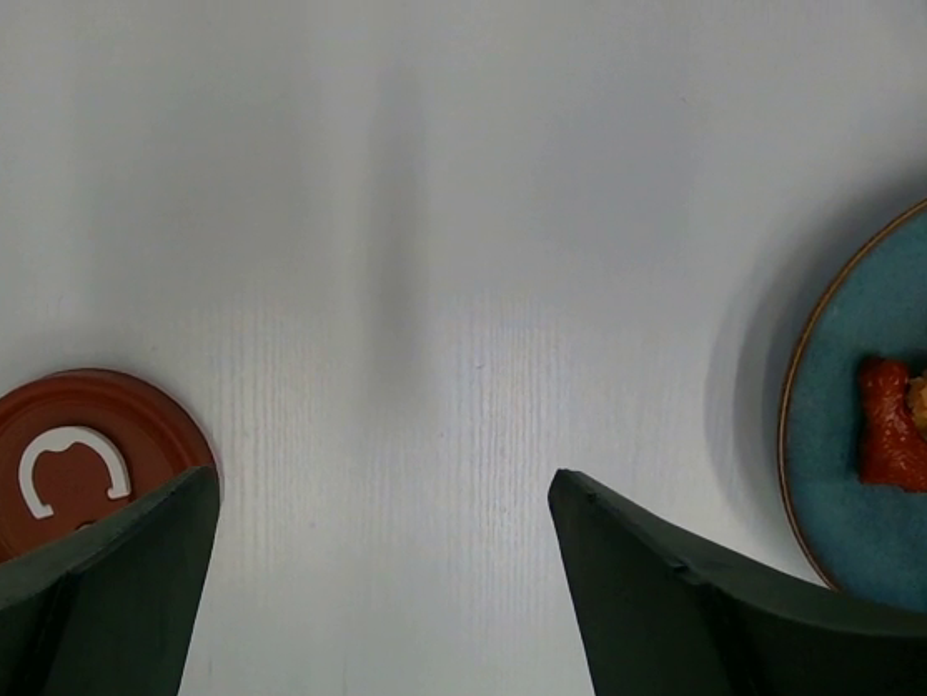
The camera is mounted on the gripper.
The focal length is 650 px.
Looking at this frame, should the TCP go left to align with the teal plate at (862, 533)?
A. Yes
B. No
B. No
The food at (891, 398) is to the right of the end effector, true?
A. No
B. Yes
B. Yes
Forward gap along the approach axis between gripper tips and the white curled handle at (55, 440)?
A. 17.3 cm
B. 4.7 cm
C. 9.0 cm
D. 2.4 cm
C. 9.0 cm
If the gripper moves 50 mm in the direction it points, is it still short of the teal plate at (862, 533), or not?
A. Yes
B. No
A. Yes
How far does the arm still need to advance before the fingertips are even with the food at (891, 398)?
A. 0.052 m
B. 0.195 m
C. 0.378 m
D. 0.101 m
D. 0.101 m
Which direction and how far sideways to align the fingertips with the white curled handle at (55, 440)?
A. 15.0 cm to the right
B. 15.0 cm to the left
B. 15.0 cm to the left
